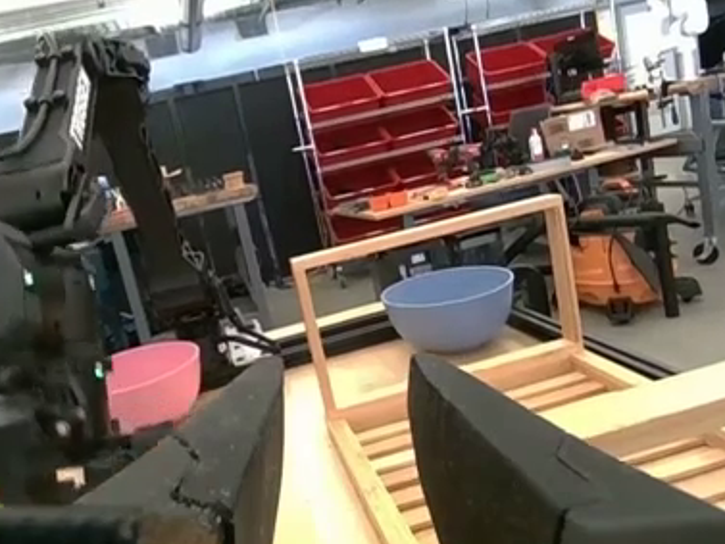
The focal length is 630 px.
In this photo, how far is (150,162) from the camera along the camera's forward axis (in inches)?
25.10

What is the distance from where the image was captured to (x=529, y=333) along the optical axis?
2.375ft

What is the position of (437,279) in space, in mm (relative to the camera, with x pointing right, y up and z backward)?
(90, -10, -789)

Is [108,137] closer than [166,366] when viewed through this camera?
Yes

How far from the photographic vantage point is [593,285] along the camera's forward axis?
3130 millimetres

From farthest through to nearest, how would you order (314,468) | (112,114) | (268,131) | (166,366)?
(268,131), (166,366), (112,114), (314,468)

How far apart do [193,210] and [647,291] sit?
2113mm

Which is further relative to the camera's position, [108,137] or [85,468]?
[108,137]

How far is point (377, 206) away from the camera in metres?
3.34

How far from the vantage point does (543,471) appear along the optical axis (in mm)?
67

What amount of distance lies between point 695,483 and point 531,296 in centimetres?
43.9

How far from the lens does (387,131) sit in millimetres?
4000

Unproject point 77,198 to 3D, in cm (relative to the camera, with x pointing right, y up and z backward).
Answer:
(-18.8, 4.8, -38.7)

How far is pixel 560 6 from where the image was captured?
5.16 metres

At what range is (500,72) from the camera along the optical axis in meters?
4.41

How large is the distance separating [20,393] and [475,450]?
0.33 meters

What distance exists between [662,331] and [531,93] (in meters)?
2.18
